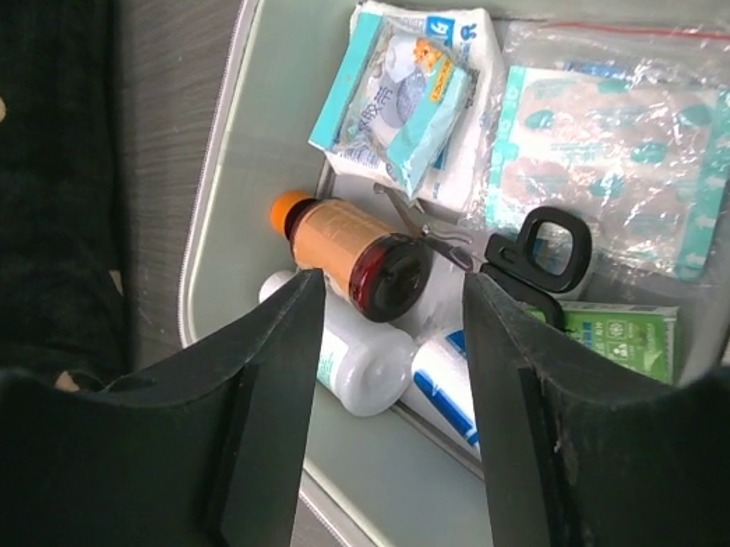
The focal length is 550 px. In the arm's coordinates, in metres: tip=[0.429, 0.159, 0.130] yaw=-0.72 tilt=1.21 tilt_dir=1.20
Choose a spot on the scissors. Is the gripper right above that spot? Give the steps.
Scissors: at (486, 253)
Spot straight below the gripper: (543, 295)
Offset right in the image ~ -0.028 m
Offset up in the image ~ 0.020 m
Image right, in the arm's axes = (cos(yaw), sin(yaw)) = (cos(-0.72), sin(-0.72)) = (0.752, -0.659)
Image up, in the arm's axes = (-sin(yaw), cos(yaw)) = (0.659, 0.752)
Move = offset right * image right + offset up * image up = -0.028 * (0.752, -0.659) + 0.020 * (0.659, 0.752) = (-0.008, 0.033) m
Goal = tip + move = (0.429, 0.159) + (-0.008, 0.033) = (0.421, 0.192) m
Length of the move = sqrt((-0.008)**2 + 0.033**2) = 0.034 m
Lined up (within 0.02 m)? 0.034 >= 0.02, so no
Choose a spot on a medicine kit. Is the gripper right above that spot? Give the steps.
Medicine kit: at (638, 36)
Spot straight below the gripper: (543, 295)
Offset right in the image ~ 0.042 m
Offset up in the image ~ 0.096 m
Image right, in the arm's axes = (cos(yaw), sin(yaw)) = (cos(-0.72), sin(-0.72)) = (0.752, -0.659)
Image up, in the arm's axes = (-sin(yaw), cos(yaw)) = (0.659, 0.752)
Move = offset right * image right + offset up * image up = 0.042 * (0.752, -0.659) + 0.096 * (0.659, 0.752) = (0.095, 0.045) m
Goal = tip + move = (0.429, 0.159) + (0.095, 0.045) = (0.524, 0.204) m
Length of the move = sqrt(0.095**2 + 0.045**2) = 0.105 m
Lined up (within 0.02 m)? 0.105 >= 0.02, so no
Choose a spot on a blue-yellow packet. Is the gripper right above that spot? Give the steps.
Blue-yellow packet: at (397, 99)
Spot straight below the gripper: (543, 295)
Offset right in the image ~ -0.061 m
Offset up in the image ~ 0.093 m
Image right, in the arm's axes = (cos(yaw), sin(yaw)) = (cos(-0.72), sin(-0.72)) = (0.752, -0.659)
Image up, in the arm's axes = (-sin(yaw), cos(yaw)) = (0.659, 0.752)
Move = offset right * image right + offset up * image up = -0.061 * (0.752, -0.659) + 0.093 * (0.659, 0.752) = (0.015, 0.110) m
Goal = tip + move = (0.429, 0.159) + (0.015, 0.110) = (0.444, 0.269) m
Length of the move = sqrt(0.015**2 + 0.110**2) = 0.111 m
Lined up (within 0.02 m)? 0.111 >= 0.02, so no
